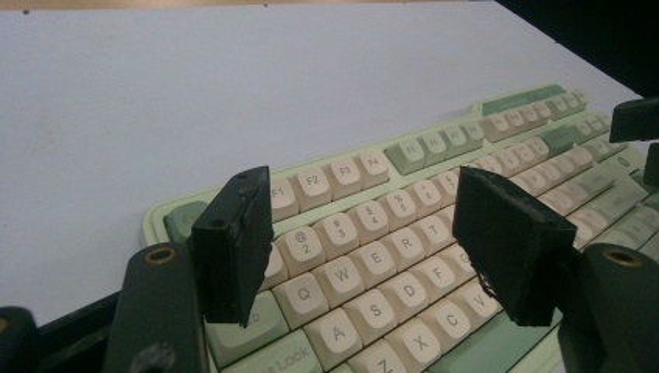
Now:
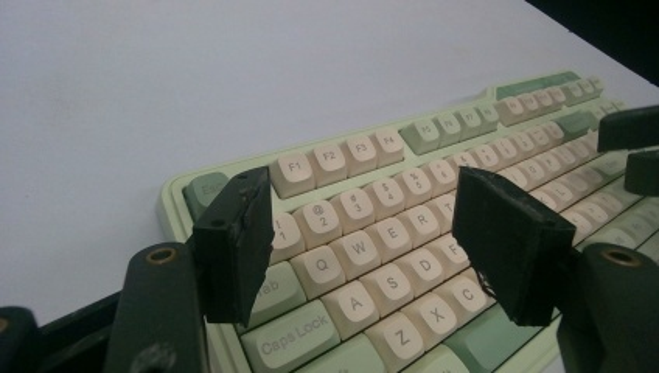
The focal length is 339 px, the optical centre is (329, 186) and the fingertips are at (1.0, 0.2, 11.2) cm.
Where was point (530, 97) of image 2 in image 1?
[515, 112]
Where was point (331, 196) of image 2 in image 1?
[314, 221]
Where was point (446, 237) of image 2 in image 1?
[431, 259]
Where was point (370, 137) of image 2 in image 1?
[354, 159]
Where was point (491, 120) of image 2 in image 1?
[477, 137]
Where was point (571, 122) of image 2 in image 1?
[556, 136]
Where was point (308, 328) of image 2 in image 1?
[289, 361]
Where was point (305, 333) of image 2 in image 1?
[286, 366]
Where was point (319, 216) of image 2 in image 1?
[302, 243]
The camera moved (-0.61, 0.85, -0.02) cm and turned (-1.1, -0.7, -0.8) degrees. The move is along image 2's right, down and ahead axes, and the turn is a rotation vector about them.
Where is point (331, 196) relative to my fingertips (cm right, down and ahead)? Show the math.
In image 1: (314, 221)
Lens distortion: small
Corrected for the turn = (314, 221) rotated by (1.1, 0.7, 0.8) degrees = (318, 214)
Parallax in y = 214 - 196 = 18 px
Pixels from centre = 214 - 186 = 28 px
Depth = (focal length * move down - pixels from centre * move ahead) / parallax = (339 * 0.85 - 28 * (-0.02)) / 18 = (288.15 - (-0.56)) / 18 = 288.71 / 18 = 16.0 cm
Right of the camera = (x - centre x) * depth / focal length = (331 - 329) * 16.0 / 339 = 0.1 cm
Down from the camera = (y - centre y) * depth / focal length = (196 - 186) * 16.0 / 339 = 0.5 cm
From the fingertips = (right, down, depth) - fingertips = (0.1, 0.5, 16.0) - (1.0, 0.2, 11.2) = (-0.9, 0.3, 4.8) cm
If I closed now, would that point be between the fingertips? no
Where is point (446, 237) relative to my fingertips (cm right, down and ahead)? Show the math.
In image 1: (431, 259)
Lens distortion: small
Corrected for the turn = (431, 259) rotated by (1.1, 0.7, 0.8) degrees = (434, 254)
Parallax in y = 254 - 237 = 17 px
Pixels from centre = 254 - 186 = 68 px
Depth = (focal length * move down - pixels from centre * move ahead) / parallax = (339 * 0.85 - 68 * (-0.02)) / 17 = (288.15 - (-1.36)) / 17 = 289.51 / 17 = 17.0 cm
Right of the camera = (x - centre x) * depth / focal length = (446 - 329) * 17.0 / 339 = 5.9 cm
Down from the camera = (y - centre y) * depth / focal length = (237 - 186) * 17.0 / 339 = 2.6 cm
From the fingertips = (right, down, depth) - fingertips = (5.9, 2.6, 17.0) - (1.0, 0.2, 11.2) = (4.9, 2.4, 5.8) cm
If I closed now, would that point be between the fingertips? no
